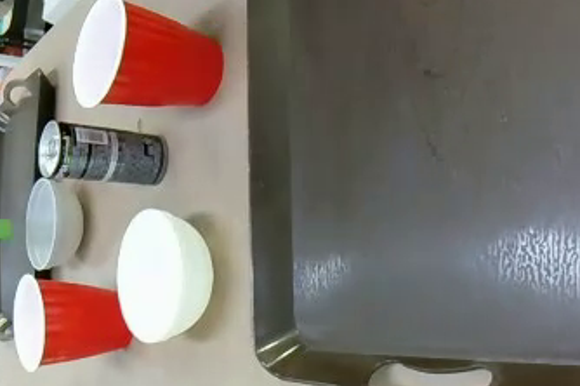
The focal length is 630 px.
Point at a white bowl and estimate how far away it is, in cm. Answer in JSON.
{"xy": [164, 266], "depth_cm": 52.3}
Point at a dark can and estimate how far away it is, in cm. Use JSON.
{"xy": [98, 153], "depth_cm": 54.7}
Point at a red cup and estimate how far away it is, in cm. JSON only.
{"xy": [136, 58], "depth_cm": 45.9}
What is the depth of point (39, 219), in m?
0.756
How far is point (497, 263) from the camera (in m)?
0.329
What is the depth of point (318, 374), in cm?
40.8
